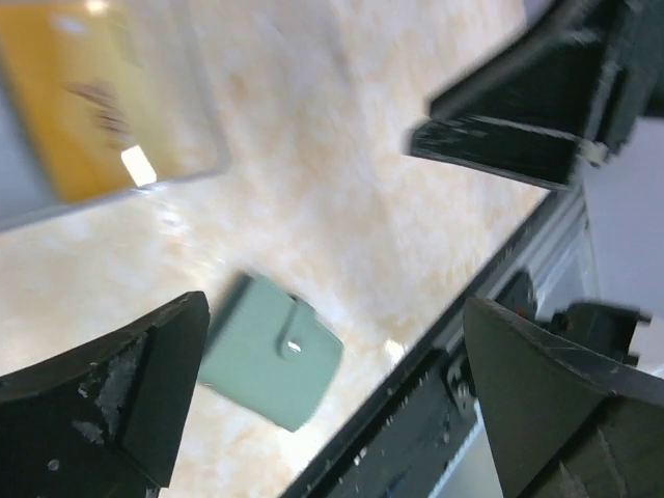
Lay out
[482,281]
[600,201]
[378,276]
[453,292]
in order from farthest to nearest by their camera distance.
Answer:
[600,201]
[482,281]
[453,292]
[378,276]

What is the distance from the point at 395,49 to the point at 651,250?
53.6cm

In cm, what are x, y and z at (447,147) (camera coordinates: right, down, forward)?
(5.7, -5.0, 22.0)

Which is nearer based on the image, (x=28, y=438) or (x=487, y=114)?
(x=28, y=438)

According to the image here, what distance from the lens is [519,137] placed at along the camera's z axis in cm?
20.5

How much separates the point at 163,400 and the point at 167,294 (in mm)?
173

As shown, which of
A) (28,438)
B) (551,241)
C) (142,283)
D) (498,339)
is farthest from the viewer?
(551,241)

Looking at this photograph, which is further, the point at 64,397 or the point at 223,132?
the point at 223,132

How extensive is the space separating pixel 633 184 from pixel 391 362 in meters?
0.481

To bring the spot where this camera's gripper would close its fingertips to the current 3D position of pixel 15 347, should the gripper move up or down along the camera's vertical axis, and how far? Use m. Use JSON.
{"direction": "down", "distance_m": 0.030}

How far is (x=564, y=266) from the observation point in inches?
25.95

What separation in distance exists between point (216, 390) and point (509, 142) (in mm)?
231

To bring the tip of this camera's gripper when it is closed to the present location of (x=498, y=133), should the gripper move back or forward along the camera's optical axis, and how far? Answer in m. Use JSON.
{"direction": "forward", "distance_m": 0.058}

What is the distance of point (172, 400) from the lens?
11.9 centimetres

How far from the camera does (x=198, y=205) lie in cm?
28.5

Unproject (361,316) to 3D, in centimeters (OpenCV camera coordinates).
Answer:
(2.6, 5.9, 38.8)

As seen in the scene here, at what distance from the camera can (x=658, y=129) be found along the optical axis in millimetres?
582

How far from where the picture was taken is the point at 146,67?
25.9 cm

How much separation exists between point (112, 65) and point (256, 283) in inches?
5.97

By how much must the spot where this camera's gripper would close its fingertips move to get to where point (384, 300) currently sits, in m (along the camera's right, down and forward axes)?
(0.047, 0.027, 0.257)

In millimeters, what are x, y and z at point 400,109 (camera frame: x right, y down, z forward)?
(62, -126, 405)

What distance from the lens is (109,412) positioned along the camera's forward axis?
86 millimetres

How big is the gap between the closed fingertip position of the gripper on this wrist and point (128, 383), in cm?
7.1

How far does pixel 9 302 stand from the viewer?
222 mm

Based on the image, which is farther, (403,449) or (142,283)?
(403,449)

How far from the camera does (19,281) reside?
0.735 feet

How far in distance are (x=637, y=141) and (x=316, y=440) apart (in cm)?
57.9
